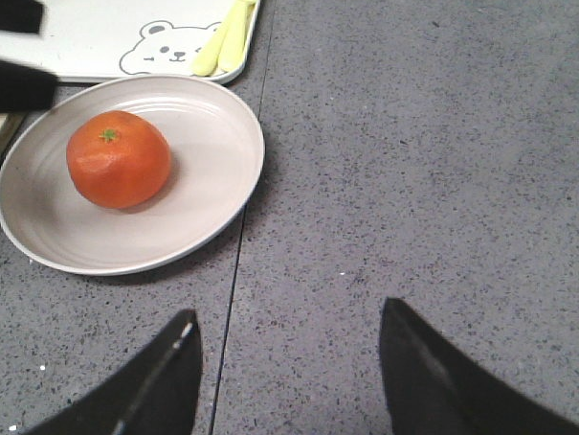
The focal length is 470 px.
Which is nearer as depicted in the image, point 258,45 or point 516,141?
point 516,141

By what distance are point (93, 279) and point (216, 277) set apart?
3.34 inches

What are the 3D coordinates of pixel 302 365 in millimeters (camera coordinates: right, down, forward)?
(8, 85, 271)

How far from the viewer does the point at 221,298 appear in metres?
0.302

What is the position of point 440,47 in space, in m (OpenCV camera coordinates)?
(0.143, -0.161, 0.443)

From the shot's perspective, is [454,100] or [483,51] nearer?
[454,100]

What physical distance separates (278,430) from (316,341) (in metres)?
0.053

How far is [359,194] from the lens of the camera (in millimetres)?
344

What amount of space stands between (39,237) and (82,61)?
0.728ft

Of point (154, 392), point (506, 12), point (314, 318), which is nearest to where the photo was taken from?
point (154, 392)

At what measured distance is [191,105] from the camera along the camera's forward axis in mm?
413

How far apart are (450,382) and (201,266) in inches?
10.04

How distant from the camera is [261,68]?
0.448 m

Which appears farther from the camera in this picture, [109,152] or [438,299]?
[109,152]

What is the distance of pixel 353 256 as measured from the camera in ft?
1.023

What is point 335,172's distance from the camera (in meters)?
0.359

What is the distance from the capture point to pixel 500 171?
346 mm

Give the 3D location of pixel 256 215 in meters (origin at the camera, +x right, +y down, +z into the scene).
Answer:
(-0.024, -0.002, 0.342)

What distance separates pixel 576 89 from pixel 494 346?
0.251 m

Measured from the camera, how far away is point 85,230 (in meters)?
0.346

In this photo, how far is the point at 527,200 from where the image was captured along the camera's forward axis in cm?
32.7

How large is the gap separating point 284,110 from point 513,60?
0.211m

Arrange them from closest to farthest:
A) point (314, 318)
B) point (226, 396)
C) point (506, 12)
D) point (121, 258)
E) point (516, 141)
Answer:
point (226, 396) < point (314, 318) < point (121, 258) < point (516, 141) < point (506, 12)
